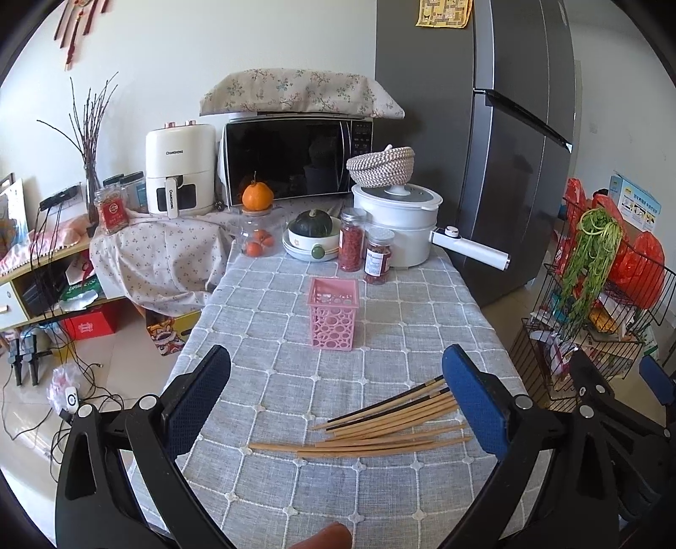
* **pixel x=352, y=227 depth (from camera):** 23.1 in
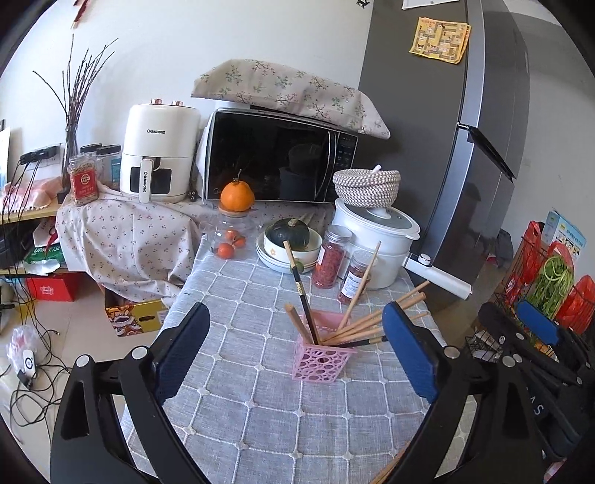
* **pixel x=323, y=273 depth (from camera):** 21.1 in
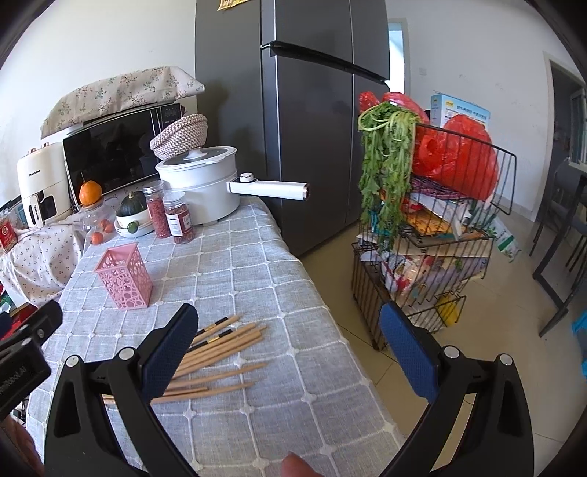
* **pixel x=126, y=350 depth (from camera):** 2.4 in
